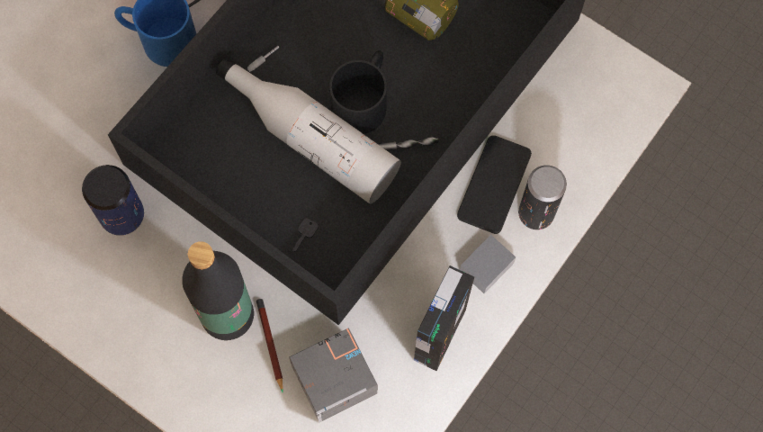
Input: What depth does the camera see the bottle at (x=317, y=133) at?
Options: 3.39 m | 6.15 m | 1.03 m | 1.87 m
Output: 1.87 m
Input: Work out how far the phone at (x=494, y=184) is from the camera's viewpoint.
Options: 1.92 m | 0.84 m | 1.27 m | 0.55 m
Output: 1.92 m
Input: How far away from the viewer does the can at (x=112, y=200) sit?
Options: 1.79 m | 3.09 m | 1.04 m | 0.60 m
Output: 1.79 m
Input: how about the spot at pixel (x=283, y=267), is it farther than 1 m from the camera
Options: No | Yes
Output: Yes
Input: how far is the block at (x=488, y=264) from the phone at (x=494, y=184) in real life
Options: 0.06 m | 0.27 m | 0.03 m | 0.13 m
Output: 0.13 m
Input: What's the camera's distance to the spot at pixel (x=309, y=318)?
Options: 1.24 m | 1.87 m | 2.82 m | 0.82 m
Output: 1.87 m
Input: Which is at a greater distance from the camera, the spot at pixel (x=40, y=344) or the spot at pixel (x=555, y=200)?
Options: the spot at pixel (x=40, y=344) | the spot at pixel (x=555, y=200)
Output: the spot at pixel (x=40, y=344)
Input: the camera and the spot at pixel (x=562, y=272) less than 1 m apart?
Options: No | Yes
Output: No
